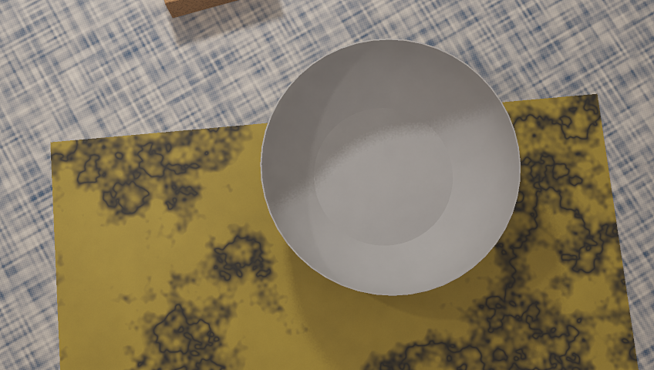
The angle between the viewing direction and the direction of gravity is 8 degrees.
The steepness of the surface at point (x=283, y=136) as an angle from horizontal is 54 degrees.
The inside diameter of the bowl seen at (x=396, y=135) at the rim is 21.0 centimeters.
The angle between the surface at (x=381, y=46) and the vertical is 6 degrees.
